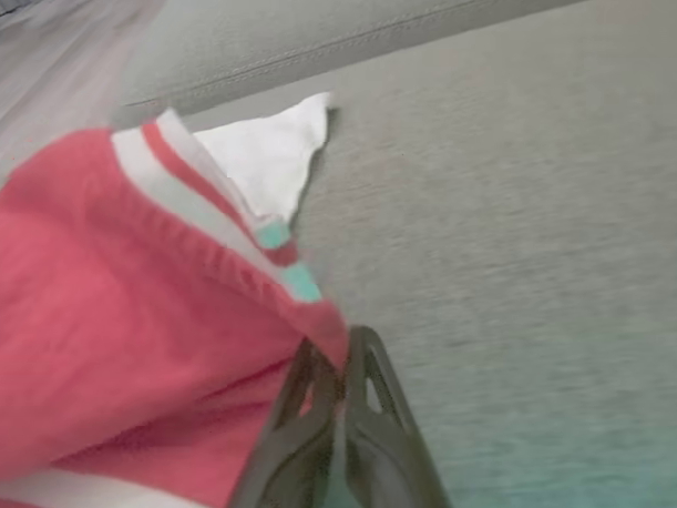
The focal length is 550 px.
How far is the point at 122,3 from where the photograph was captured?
2.554 meters

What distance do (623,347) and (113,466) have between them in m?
0.113

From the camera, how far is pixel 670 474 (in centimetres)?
9.5

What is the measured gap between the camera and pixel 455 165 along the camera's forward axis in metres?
0.183

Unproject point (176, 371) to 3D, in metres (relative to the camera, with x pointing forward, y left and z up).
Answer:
(0.106, 0.032, -0.023)

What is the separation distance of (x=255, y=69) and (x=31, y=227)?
36.7cm

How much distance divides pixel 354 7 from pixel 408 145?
30.3 centimetres

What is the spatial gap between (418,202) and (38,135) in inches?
65.66

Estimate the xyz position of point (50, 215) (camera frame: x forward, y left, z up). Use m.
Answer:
(0.129, 0.068, 0.009)

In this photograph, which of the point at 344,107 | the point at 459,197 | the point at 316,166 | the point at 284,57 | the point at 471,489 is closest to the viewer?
the point at 471,489

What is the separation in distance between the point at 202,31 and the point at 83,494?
0.478 metres

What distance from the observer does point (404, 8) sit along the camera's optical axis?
0.446m

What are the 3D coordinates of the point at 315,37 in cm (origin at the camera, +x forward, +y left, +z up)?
(45.9, 1.9, 17.6)

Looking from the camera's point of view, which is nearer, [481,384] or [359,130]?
[481,384]

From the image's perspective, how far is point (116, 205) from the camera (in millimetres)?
112

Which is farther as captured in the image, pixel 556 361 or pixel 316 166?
pixel 316 166

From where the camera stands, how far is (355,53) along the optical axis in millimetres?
450

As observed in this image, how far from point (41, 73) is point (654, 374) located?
7.818 ft

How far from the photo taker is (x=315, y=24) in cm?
46.3

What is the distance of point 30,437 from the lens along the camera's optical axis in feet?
0.343

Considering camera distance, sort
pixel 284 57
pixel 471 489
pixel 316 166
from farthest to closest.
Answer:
pixel 284 57 > pixel 316 166 > pixel 471 489

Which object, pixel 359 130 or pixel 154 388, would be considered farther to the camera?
pixel 359 130

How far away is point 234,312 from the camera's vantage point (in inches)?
4.25
